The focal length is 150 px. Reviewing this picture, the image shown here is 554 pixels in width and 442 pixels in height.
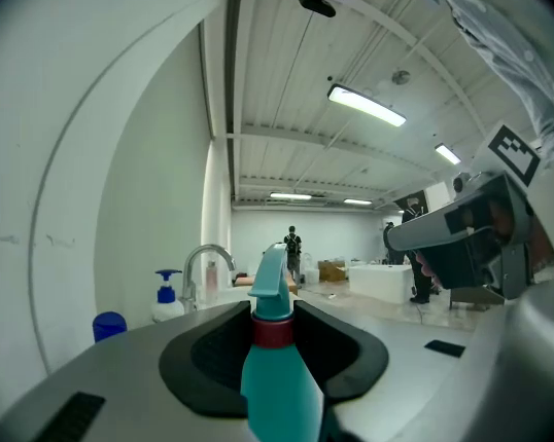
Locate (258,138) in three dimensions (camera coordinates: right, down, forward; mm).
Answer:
(-278, -1304, 2263)

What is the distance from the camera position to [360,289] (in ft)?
10.07

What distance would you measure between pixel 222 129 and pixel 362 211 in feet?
17.53

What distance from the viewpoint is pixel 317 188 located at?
13.803 feet

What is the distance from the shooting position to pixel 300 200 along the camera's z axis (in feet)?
16.23

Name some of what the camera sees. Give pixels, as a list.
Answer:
- teal spray bottle [278, 393]

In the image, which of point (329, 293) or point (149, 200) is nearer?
point (149, 200)

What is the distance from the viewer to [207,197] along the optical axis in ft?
5.68

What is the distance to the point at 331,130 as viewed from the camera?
2.33 meters

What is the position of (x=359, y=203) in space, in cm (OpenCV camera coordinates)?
(286.5, -62.9, 500.5)

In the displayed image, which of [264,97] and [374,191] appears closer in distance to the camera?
[264,97]

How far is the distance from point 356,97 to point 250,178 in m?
3.04

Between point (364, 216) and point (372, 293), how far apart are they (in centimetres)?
344.9

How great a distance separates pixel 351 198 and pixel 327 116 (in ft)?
11.21

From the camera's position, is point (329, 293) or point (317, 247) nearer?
point (329, 293)

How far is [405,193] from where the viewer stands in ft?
14.98

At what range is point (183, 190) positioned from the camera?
1.04m

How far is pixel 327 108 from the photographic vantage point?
190.2cm
